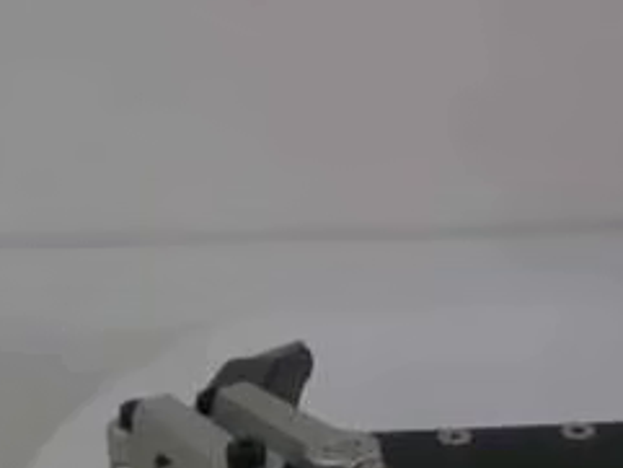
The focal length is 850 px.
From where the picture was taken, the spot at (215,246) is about 63.4 centimeters away.
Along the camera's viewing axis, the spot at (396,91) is 58.7 centimeters out.
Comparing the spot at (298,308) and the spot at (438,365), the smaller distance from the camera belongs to the spot at (438,365).
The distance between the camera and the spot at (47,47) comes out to 62.0 centimeters.
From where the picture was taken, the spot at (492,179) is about 59.8 centimeters away.
